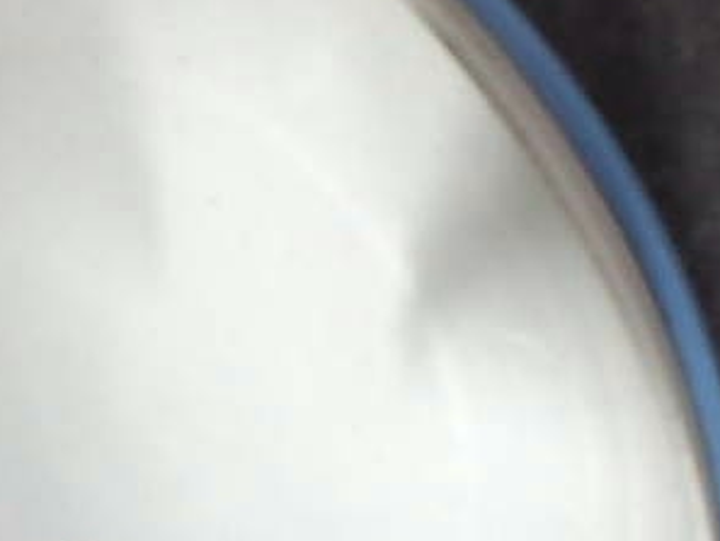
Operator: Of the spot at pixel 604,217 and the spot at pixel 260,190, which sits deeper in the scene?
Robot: the spot at pixel 260,190
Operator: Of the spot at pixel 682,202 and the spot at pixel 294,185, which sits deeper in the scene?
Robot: the spot at pixel 294,185
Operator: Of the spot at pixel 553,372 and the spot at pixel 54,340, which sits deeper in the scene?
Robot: the spot at pixel 54,340
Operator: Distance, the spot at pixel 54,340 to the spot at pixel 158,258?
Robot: 0.034 m
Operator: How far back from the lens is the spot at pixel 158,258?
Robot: 0.178 m
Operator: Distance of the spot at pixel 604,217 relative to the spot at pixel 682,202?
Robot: 0.023 m
